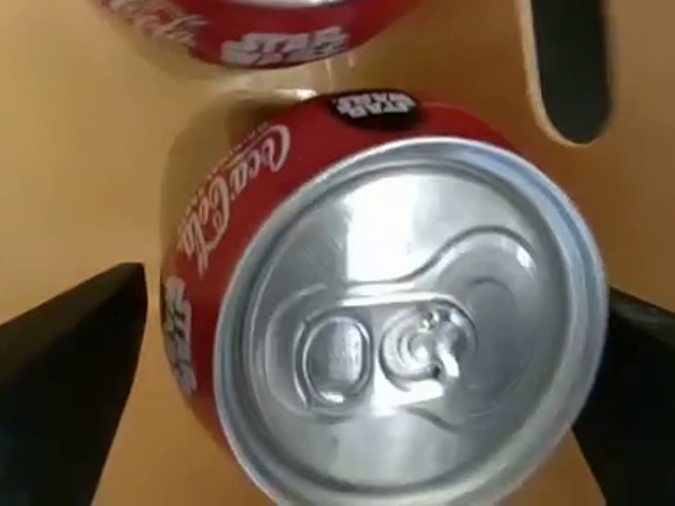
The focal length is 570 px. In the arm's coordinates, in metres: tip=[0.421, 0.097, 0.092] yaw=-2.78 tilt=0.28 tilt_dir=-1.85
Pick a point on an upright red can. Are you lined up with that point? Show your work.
Upright red can: at (387, 348)
Going straight down, the gripper lands at: (335, 290)
Gap right in the picture ≈ -0.003 m
Gap up in the picture ≈ 0.004 m
Picture right, in the arm's axes = (cos(yaw), sin(yaw)) = (cos(-2.78), sin(-2.78)) = (-0.935, -0.354)
Picture up, in the arm's axes = (-sin(yaw), cos(yaw)) = (0.354, -0.935)
Move = gap right × picture right + gap up × picture up = -0.003 × (-0.935, -0.354) + 0.004 × (0.354, -0.935) = (0.004, -0.003) m
New position = tip + move = (0.421, 0.097) + (0.004, -0.003) = (0.425, 0.094) m
Length of the move = √(0.004² + (-0.003)²) = 0.005 m
Lined up (within 0.02 m)? 0.005 < 0.02, so yes
